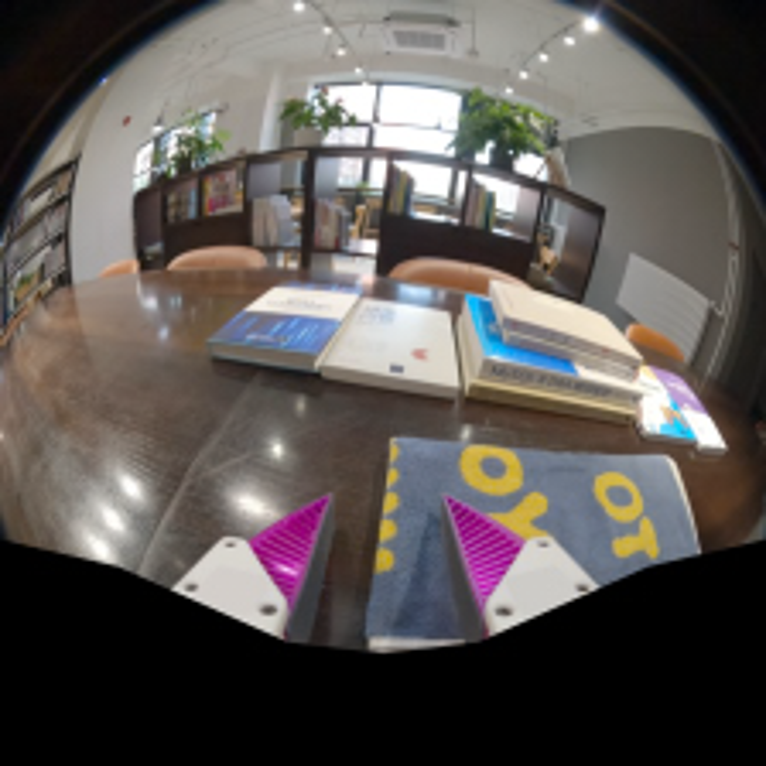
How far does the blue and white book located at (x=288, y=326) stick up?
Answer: 3.1cm
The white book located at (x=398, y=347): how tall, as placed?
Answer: 2.0cm
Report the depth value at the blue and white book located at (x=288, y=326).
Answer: 35.6cm
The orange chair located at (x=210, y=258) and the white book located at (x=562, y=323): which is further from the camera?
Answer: The orange chair
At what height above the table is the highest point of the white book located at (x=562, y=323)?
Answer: 8.8cm
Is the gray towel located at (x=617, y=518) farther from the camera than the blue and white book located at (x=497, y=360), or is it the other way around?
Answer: The blue and white book
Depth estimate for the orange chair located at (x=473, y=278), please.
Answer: 69.1cm
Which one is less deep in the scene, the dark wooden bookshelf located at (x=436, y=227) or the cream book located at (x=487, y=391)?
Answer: The cream book
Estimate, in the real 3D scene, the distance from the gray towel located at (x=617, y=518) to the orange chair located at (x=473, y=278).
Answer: 63.9cm
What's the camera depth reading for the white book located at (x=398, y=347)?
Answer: 36.1cm
